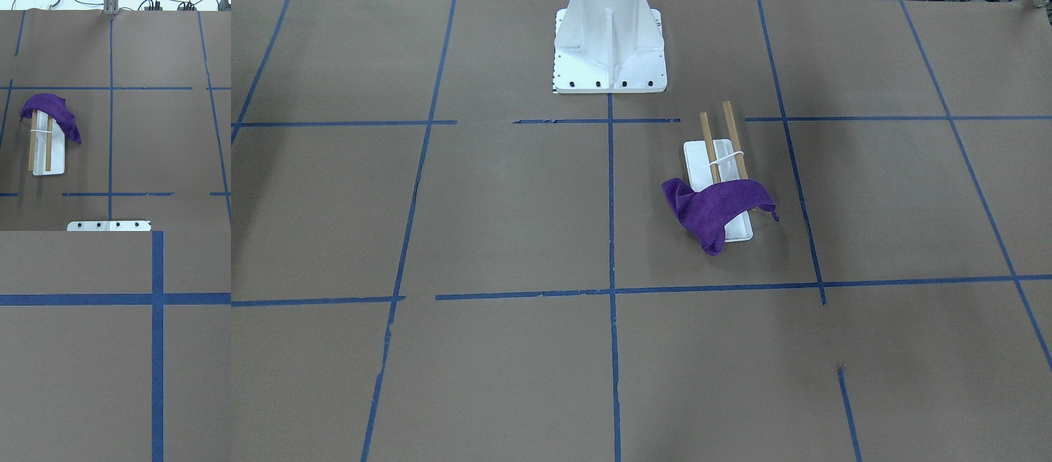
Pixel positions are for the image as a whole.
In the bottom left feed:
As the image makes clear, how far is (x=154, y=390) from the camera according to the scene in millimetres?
401

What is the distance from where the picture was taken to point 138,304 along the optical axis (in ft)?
1.333

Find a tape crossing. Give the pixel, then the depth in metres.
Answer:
(158, 299), 0.407 metres

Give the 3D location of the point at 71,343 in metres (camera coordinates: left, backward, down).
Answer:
(0.039, -0.402, -0.003)

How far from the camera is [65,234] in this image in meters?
0.410

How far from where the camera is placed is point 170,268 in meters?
0.410

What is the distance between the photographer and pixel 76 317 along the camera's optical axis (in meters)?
0.404

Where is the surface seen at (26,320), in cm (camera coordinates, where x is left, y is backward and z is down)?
(7.8, -40.2, -2.2)

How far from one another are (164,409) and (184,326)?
7.3 centimetres

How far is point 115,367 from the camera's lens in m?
0.401

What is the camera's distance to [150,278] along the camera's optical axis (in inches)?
16.10

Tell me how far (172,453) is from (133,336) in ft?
0.346

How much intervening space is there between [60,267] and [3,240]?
0.184ft

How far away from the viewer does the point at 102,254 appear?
40.9cm

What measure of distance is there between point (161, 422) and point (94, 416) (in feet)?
0.190
